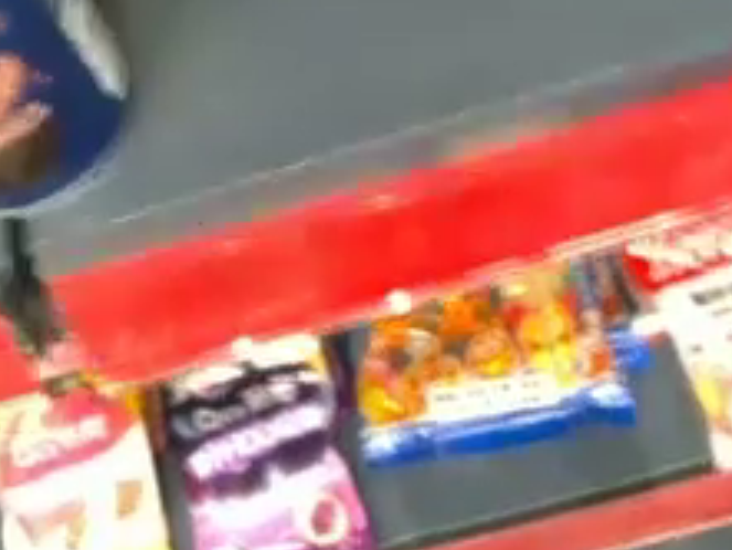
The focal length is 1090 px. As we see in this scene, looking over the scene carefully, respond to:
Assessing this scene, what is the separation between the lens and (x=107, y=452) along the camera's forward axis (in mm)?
681

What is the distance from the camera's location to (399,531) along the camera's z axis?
65.7cm

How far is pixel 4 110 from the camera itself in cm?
27.2

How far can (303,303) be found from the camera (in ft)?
0.993

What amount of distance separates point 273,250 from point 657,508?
436 millimetres

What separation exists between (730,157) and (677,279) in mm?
378

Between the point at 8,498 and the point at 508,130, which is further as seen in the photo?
the point at 8,498

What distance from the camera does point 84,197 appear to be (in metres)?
0.303

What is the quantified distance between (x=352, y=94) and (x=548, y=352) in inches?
15.10

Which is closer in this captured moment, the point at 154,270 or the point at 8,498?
the point at 154,270

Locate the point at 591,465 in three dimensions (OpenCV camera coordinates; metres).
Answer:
(0.131, 0.112, 0.653)

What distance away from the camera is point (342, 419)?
2.221 ft

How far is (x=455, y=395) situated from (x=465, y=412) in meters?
0.011

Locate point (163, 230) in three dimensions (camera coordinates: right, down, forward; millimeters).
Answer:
(-55, -12, 294)

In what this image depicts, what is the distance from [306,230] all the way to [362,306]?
2.9 centimetres

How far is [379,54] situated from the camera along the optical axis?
0.305 metres

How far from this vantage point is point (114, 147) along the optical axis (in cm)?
30.5

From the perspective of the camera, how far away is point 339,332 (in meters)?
0.691

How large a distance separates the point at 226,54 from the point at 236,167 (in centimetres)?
4.0

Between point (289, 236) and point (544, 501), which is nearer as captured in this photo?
point (289, 236)

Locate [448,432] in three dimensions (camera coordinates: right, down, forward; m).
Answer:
(0.048, 0.093, 0.651)
